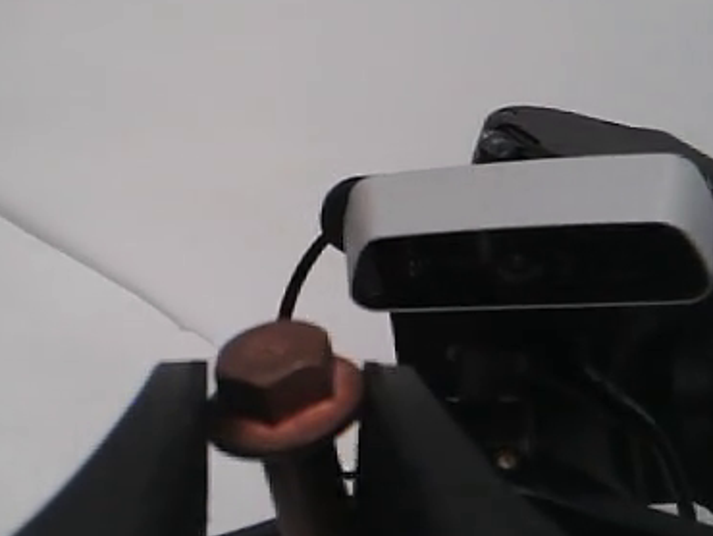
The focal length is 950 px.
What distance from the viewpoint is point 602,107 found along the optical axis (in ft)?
2.310

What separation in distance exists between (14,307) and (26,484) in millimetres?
190

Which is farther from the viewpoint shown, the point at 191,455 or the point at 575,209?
the point at 575,209

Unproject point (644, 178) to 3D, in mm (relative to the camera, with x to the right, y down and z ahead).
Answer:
(56, -18, 190)

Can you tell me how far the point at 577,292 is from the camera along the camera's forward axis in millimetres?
197

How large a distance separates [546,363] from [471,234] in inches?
1.82

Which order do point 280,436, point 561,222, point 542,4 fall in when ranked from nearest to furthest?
point 280,436 → point 561,222 → point 542,4

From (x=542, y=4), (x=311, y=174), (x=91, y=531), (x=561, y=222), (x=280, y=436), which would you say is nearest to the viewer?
(x=91, y=531)

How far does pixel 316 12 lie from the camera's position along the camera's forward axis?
0.715 meters

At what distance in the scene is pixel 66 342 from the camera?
2.329 ft

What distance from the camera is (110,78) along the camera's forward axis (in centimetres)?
76.2

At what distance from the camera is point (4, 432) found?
589 millimetres

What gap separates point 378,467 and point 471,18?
63.5 cm

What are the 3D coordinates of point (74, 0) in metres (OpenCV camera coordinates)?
(-0.229, -0.217, 0.745)

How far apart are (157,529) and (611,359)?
0.555ft

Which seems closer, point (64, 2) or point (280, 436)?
point (280, 436)

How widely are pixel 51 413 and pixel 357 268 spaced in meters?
0.481

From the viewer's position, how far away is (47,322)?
719 millimetres

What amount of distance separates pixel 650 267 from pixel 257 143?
0.594 meters

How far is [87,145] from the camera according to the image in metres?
0.784

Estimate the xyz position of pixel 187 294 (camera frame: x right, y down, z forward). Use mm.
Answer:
(-145, 23, 813)

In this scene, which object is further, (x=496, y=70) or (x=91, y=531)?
(x=496, y=70)

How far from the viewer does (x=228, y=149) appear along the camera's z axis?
30.11 inches
